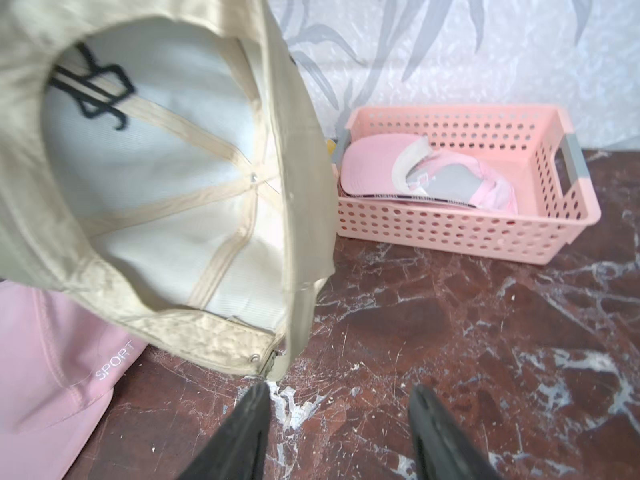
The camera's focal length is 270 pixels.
With the gripper as reference, the pink cap at pixel (24, 374) sits to the left.
Distance from the fingertips to the pink basket at pixel (460, 112): 44 centimeters.
In the gripper's forward direction, the gap from the tips to the pink cap at pixel (24, 374) measures 11 centimeters.
